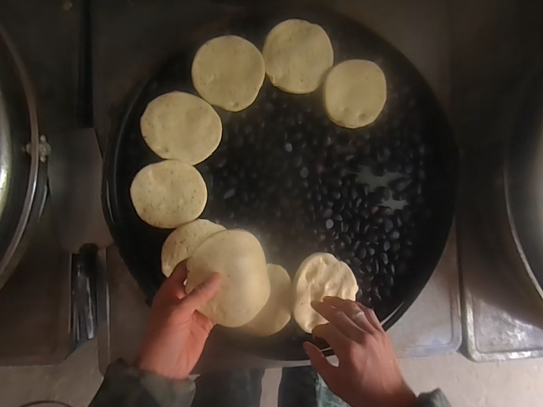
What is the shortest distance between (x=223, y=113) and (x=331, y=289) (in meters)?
0.33

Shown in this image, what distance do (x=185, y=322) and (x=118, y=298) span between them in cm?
24.6

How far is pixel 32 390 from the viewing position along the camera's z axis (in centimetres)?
109.6

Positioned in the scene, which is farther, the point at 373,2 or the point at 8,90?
the point at 373,2

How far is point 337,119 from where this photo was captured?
515 millimetres

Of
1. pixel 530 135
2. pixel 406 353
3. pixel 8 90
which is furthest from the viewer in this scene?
pixel 406 353

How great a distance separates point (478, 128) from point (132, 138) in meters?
0.60

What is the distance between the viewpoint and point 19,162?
1.354 feet

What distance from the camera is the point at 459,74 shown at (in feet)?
1.93

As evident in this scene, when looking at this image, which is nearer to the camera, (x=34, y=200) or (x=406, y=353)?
(x=34, y=200)

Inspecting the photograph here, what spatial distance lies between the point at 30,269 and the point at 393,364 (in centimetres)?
58.2

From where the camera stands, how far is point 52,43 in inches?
20.18

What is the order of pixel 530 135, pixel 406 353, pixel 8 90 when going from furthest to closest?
1. pixel 406 353
2. pixel 530 135
3. pixel 8 90

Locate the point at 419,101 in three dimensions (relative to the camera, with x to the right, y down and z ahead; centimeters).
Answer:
(25.3, -17.3, 53.0)

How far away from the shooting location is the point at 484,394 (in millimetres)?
1310

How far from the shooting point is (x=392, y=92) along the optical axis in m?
0.53

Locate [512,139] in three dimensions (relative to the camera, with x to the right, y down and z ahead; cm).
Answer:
(40.0, -10.6, 51.6)

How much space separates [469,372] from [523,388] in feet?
0.89

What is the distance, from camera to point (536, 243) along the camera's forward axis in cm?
49.4

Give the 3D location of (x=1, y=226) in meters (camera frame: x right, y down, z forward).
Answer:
(-0.352, 0.030, 0.404)

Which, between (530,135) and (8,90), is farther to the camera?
(530,135)

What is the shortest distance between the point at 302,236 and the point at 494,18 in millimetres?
567

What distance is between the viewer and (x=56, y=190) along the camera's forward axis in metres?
0.52
